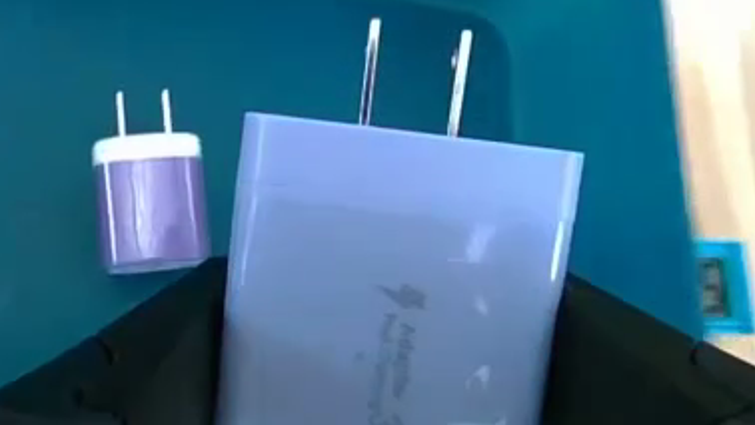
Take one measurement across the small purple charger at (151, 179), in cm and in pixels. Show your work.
True size ≈ 2.8 cm
Edge pixels: (98, 185), (202, 174)
Size in the image = √((202 - 98)² + (185 - 174)²) = 105 px
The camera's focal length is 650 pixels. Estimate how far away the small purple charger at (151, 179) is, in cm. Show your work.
Depth = focal length × true size / size in the image = 650 × 2.8 / 105 = 17.3 cm
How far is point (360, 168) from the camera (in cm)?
8.2
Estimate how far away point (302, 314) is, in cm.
8.3
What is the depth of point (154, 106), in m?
0.21
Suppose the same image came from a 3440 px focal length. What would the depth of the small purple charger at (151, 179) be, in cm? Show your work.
Depth = focal length × true size / size in the image = 3440 × 2.8 / 105 = 91.7 cm
